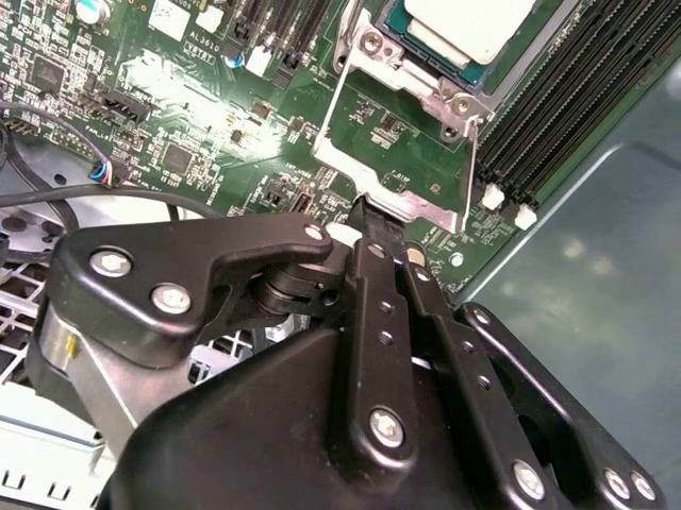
additional distance the motherboard near 192,138 beyond the surface at 171,231:
10.2 centimetres
additional distance the surface at 62,143 beyond the surface at 546,375:
8.2 centimetres
additional distance the surface at 19,201 beyond the surface at 611,483:
10.2 centimetres
camera depth of the surface at 79,158:
20.4 centimetres
the surface at 165,124 camera distance:
18.4 centimetres
point-to-point distance the motherboard near 192,138–the surface at 79,158:
6.3 centimetres
